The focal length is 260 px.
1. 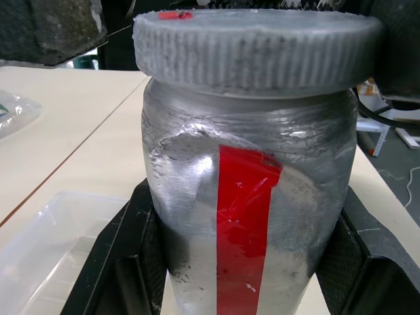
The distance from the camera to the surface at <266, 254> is 6.1 centimetres.
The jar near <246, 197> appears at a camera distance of 5.5 centimetres.
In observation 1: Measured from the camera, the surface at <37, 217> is 21.0 centimetres away.
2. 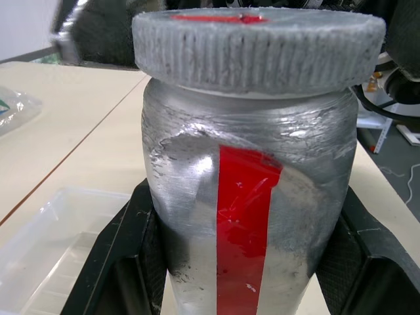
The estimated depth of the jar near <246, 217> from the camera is 5.6 centimetres.
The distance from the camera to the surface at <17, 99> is 42.1 centimetres.
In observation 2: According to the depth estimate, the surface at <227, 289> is 6.8 centimetres from the camera.
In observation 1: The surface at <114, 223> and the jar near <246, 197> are 3.5 centimetres apart.
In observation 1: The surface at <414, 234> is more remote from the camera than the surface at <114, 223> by 16.7 centimetres.
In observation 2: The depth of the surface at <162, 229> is 6.8 centimetres.
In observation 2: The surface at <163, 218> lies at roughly 6.5 centimetres from the camera.
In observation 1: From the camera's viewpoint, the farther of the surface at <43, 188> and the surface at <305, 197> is the surface at <43, 188>.
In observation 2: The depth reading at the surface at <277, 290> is 6.8 centimetres.
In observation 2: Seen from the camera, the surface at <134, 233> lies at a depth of 6.1 centimetres.
